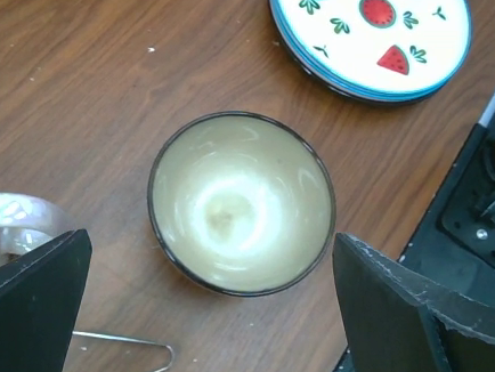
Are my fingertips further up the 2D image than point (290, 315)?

yes

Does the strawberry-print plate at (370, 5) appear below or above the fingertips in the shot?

above

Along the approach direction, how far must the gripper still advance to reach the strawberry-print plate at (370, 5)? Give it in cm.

32.9 cm

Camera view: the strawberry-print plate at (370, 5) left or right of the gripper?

right

